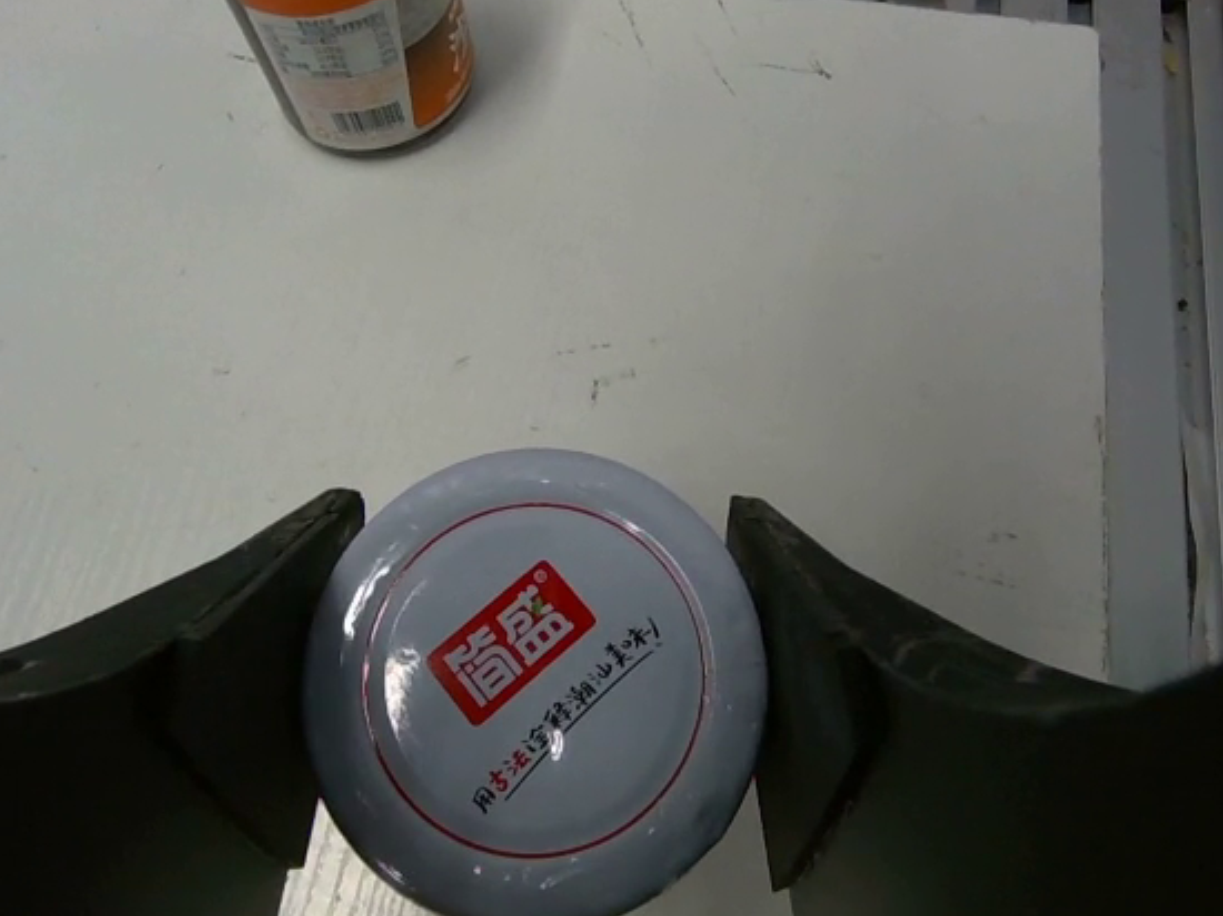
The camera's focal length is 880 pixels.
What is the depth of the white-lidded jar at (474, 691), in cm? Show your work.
True size ≈ 5.7 cm
Endpoints: (305, 691), (766, 691)
Apparent size = 766 - 305 = 461 px
Distance from the camera = focal length * true size / apparent size = 880 * 5.7 / 461 = 10.9 cm
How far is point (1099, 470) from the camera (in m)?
0.21
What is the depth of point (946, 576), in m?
0.21
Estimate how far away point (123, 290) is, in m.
0.25
